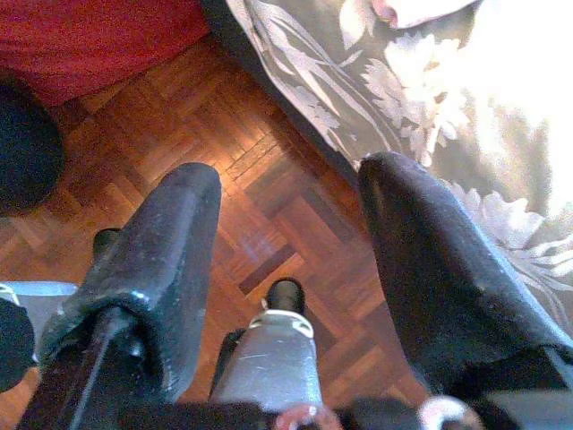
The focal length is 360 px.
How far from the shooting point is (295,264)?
0.68 metres

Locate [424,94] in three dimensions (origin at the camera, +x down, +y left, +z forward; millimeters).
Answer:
(-90, -108, 269)

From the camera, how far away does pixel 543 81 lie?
0.24 m

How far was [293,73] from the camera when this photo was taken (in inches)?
15.84

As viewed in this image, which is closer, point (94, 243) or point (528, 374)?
point (528, 374)

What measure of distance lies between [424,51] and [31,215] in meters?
0.73

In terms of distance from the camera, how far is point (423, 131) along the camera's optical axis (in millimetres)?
291

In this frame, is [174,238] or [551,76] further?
[551,76]

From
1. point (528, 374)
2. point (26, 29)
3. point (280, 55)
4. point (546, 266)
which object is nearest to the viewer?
point (528, 374)

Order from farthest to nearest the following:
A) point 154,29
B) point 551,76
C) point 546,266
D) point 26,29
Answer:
point 154,29 > point 26,29 > point 546,266 > point 551,76

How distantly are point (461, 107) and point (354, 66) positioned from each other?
0.317 ft

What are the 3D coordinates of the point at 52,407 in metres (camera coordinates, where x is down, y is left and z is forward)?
(0.027, 0.032, 0.050)

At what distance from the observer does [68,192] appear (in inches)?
26.63

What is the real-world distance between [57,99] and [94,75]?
3.51 inches

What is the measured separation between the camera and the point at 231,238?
67.7 cm

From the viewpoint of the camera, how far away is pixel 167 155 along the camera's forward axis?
67.5cm

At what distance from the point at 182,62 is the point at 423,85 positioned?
541mm

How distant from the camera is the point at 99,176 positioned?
26.59 inches

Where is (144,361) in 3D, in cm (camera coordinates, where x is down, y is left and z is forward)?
(2.6, 2.4, 6.1)

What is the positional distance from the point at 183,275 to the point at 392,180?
49 mm

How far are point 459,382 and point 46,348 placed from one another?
70mm

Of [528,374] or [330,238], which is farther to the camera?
[330,238]

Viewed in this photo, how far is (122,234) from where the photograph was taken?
0.06 meters
